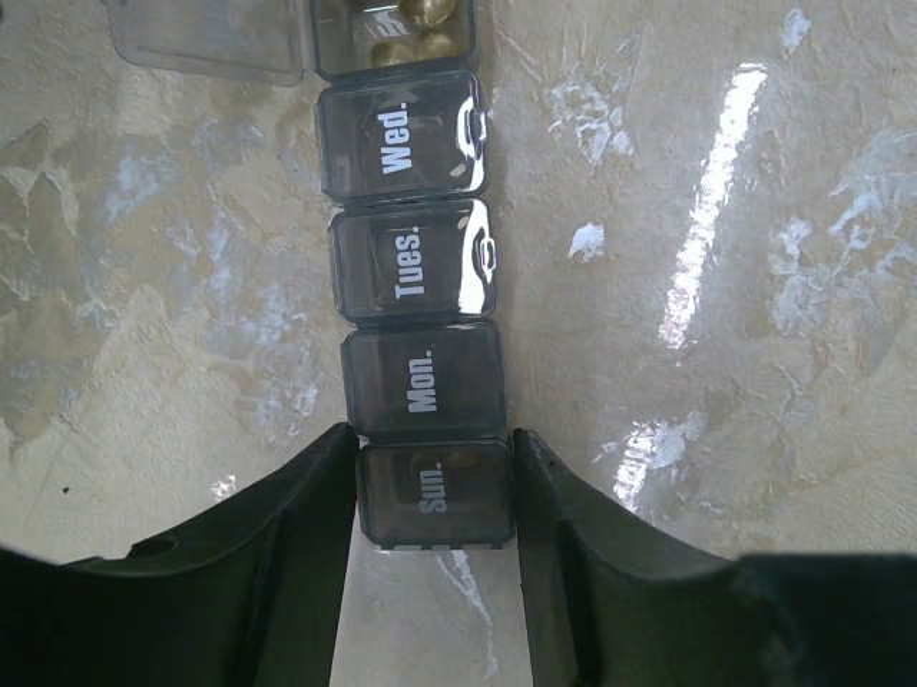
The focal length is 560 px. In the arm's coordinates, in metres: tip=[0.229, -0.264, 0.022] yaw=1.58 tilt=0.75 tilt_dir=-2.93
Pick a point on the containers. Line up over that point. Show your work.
Containers: pixel (423, 274)
Going straight down, the gripper lands at: (436, 440)
Error right in the image ≈ 0.000 m
Error up in the image ≈ 0.043 m
Image right, in the arm's axes = (cos(yaw), sin(yaw)) = (cos(1.58), sin(1.58)) = (-0.009, 1.000)
Image up, in the arm's axes = (-sin(yaw), cos(yaw)) = (-1.000, -0.009)
Move = error right * image right + error up * image up = 0.000 * (-0.009, 1.000) + 0.043 * (-1.000, -0.009) = (-0.043, 0.000) m
Target = tip + move = (0.229, -0.264) + (-0.043, 0.000) = (0.186, -0.264) m
Distance to move = sqrt((-0.043)^2 + 0.000^2) = 0.043 m
Lined up before the move (within 0.02 m)? 0.043 >= 0.02, so no
